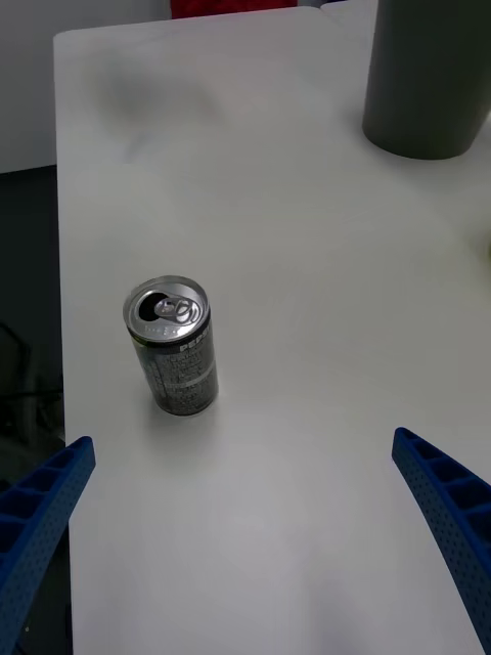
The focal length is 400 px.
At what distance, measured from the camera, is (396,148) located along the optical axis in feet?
1.75

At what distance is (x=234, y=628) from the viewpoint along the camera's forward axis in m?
0.23

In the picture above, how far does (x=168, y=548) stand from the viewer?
24.8 centimetres

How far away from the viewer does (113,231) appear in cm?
43.3

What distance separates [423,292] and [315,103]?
0.41m

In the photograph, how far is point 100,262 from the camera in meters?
0.40

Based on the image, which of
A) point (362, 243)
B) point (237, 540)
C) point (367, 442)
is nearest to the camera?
point (237, 540)

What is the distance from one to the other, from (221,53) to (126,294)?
24.93 inches

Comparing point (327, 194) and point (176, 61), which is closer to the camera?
point (327, 194)

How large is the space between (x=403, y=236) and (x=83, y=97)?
1.785 ft

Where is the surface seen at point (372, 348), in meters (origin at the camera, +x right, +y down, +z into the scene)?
(0.114, 0.016, 0.348)

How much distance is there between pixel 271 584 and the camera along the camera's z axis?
0.24 metres

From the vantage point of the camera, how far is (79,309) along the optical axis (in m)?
0.36

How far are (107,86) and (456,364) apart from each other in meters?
0.68

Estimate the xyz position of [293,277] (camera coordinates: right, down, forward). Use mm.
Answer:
(51, -52, 399)

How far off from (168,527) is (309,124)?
0.57 m

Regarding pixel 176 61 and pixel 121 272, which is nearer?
pixel 121 272

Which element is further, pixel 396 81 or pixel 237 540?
pixel 396 81

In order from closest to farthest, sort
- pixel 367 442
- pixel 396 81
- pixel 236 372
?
1. pixel 367 442
2. pixel 236 372
3. pixel 396 81

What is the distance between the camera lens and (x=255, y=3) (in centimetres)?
104.1

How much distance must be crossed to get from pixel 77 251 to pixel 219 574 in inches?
12.80

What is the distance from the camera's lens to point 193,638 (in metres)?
0.22

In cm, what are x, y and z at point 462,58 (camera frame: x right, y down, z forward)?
(24.0, -29.4, 43.0)
